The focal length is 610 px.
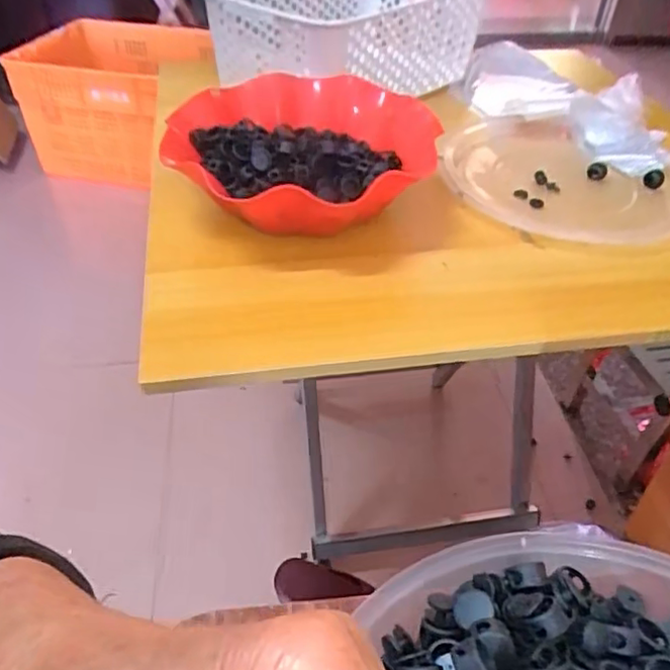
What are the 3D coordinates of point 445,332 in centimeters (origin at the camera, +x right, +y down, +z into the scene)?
(7.7, -0.1, 43.3)

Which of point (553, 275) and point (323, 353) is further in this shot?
point (553, 275)

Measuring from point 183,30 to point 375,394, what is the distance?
128.7cm

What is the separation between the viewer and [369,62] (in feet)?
2.05

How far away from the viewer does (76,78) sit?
134.4 centimetres

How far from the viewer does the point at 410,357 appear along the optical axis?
419 mm

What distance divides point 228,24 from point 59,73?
35.79 inches

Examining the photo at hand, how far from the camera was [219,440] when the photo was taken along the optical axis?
1.25 metres

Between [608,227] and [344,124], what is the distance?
0.28 m

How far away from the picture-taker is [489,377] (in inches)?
43.73

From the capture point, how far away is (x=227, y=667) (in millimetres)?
126

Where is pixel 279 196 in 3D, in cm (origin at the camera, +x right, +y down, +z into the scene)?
(-4.0, -10.0, 44.3)

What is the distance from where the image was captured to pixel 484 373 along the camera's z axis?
1108mm

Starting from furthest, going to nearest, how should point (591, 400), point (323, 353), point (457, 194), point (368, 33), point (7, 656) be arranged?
1. point (591, 400)
2. point (368, 33)
3. point (457, 194)
4. point (323, 353)
5. point (7, 656)

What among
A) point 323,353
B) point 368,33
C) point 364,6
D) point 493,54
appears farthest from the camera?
point 364,6

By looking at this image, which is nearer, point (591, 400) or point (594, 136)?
point (594, 136)

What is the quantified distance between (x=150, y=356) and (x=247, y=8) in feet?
1.51

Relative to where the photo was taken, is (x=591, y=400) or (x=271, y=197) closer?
(x=271, y=197)

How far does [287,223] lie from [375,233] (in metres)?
0.08

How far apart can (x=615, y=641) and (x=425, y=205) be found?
0.39m

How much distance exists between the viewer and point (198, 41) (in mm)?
1678

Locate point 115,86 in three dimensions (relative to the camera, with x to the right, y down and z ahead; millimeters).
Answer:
(-501, -567, 1401)

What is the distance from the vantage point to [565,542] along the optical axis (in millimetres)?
270
